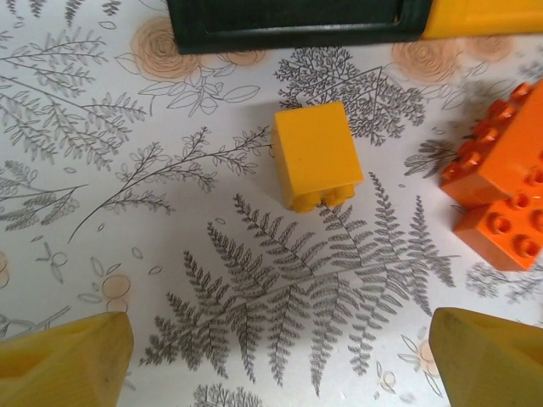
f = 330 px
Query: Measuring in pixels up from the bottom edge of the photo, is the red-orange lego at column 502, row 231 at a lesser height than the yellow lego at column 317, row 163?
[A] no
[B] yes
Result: B
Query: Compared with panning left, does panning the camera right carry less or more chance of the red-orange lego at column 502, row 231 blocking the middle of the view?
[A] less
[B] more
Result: B
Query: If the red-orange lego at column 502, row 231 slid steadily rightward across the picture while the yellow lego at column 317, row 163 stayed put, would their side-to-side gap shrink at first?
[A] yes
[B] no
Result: B
